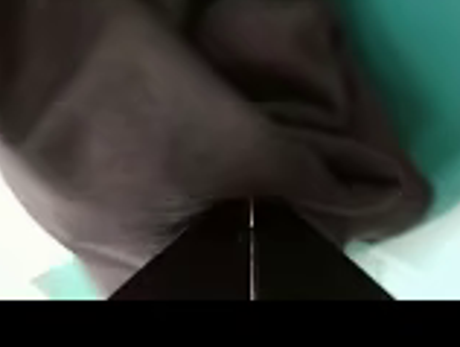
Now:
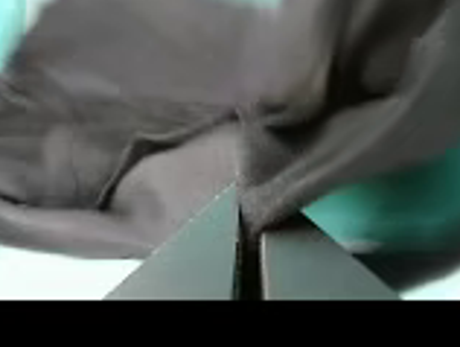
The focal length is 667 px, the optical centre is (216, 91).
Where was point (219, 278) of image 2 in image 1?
moved
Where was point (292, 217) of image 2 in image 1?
on the gripper
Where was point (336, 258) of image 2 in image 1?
on the gripper
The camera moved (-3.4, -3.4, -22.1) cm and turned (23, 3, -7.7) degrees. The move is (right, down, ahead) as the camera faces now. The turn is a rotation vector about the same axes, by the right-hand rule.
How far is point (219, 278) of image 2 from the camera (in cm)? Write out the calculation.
Same point in image 1: it moved, so can't triangulate
Depth by eye: about 11.5 cm
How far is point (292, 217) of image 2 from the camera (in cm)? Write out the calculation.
Same point in image 1: it moves with the camera, so can't triangulate
Depth by eye: about 14.0 cm
